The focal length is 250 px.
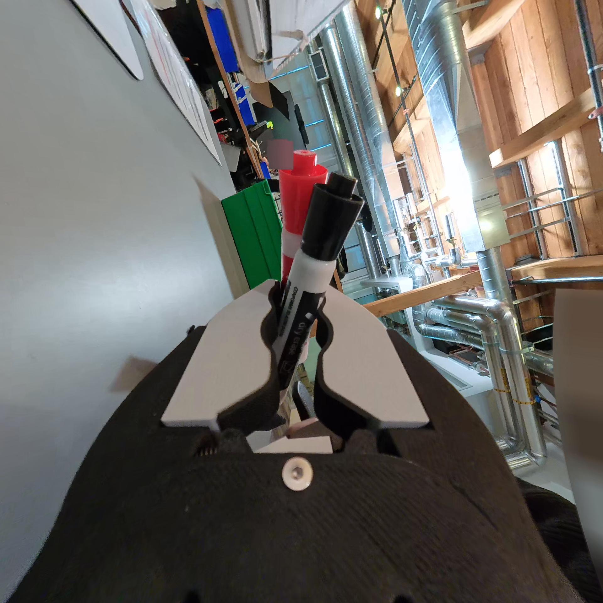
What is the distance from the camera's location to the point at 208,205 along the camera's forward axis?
1.362ft

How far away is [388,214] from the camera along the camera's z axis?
16.196 ft

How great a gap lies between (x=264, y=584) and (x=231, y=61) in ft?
8.91

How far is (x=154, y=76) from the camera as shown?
347mm

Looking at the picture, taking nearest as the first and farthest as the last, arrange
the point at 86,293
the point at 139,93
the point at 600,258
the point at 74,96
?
1. the point at 86,293
2. the point at 74,96
3. the point at 139,93
4. the point at 600,258

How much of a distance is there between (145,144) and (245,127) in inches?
109.59

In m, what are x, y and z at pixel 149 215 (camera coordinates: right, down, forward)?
(-0.132, -0.074, 0.219)

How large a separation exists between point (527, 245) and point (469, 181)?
1220 mm

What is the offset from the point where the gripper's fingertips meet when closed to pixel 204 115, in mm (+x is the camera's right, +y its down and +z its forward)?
(-240, -457, 489)

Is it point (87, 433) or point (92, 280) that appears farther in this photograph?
point (92, 280)

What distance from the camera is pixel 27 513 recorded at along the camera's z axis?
83 mm

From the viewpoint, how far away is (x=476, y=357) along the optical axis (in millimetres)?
3593

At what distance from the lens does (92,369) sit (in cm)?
12.2

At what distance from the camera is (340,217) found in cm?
8.4

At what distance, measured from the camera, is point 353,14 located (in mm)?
4198

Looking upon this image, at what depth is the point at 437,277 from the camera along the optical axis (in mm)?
4157

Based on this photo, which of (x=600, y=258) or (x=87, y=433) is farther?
(x=600, y=258)

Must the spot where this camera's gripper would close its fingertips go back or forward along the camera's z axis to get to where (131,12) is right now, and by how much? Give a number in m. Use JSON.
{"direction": "forward", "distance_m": 0.194}

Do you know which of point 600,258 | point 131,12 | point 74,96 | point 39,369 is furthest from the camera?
point 600,258

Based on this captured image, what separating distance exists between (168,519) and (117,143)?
264mm

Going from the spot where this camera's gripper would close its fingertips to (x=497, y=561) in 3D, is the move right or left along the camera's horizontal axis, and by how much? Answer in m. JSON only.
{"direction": "right", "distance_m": 0.032}

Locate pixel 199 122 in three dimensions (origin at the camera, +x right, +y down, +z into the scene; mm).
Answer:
(-220, -386, 545)

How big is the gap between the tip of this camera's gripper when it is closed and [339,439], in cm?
15.2

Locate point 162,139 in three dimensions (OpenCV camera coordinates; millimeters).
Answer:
(-168, -197, 307)

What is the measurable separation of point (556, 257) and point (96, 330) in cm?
380.4

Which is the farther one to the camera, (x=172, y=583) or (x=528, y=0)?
(x=528, y=0)

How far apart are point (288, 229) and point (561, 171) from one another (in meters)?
3.45
